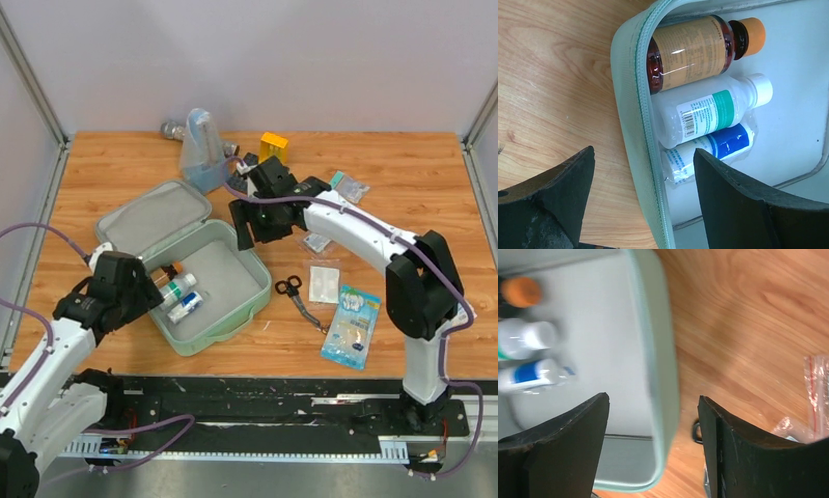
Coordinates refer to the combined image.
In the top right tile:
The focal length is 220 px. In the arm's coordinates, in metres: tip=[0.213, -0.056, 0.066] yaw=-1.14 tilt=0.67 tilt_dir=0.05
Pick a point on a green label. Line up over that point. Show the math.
Green label: at (712, 111)
Spot straight below the gripper: (643, 152)
Error right in the image ≈ 0.054 m
Error up in the image ≈ 0.024 m
Image right, in the arm's axes = (cos(yaw), sin(yaw)) = (cos(-1.14), sin(-1.14)) = (0.418, -0.909)
Image up, in the arm's axes = (-sin(yaw), cos(yaw)) = (0.909, 0.418)
Move = error right × image right + error up × image up = 0.054 × (0.418, -0.909) + 0.024 × (0.909, 0.418) = (0.044, -0.039) m
New position = tip + move = (0.213, -0.056) + (0.044, -0.039) = (0.257, -0.095) m
Distance to move = √(0.044² + (-0.039)²) = 0.059 m
Lined up to begin with (within 0.02 m)? 0.059 ≥ 0.02, so no
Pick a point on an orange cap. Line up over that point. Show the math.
Orange cap: at (754, 36)
Spot straight below the gripper: (643, 152)
Error right in the image ≈ 0.090 m
Error up in the image ≈ 0.078 m
Image right, in the arm's axes = (cos(yaw), sin(yaw)) = (cos(-1.14), sin(-1.14)) = (0.418, -0.909)
Image up, in the arm's axes = (-sin(yaw), cos(yaw)) = (0.909, 0.418)
Move = error right × image right + error up × image up = 0.090 × (0.418, -0.909) + 0.078 × (0.909, 0.418) = (0.109, -0.049) m
New position = tip + move = (0.213, -0.056) + (0.109, -0.049) = (0.322, -0.105) m
Distance to move = √(0.109² + (-0.049)²) = 0.120 m
Lined up to begin with (within 0.02 m)? 0.120 ≥ 0.02, so no
